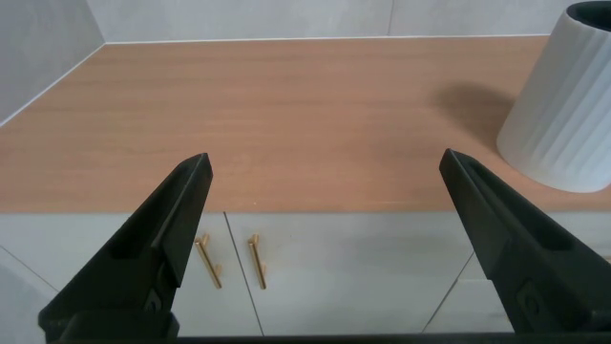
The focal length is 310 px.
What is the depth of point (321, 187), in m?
0.429
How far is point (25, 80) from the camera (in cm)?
62.0
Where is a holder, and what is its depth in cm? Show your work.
Pixel: (568, 105)
Opposite edges: (553, 28), (553, 187)
Size in the image = 187 - 28 = 159 px
Actual size ~ 20.3 cm
Depth = focal length * actual size / size in the image = 310 * 20.3 / 159 = 39.6 cm
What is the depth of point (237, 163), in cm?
46.9
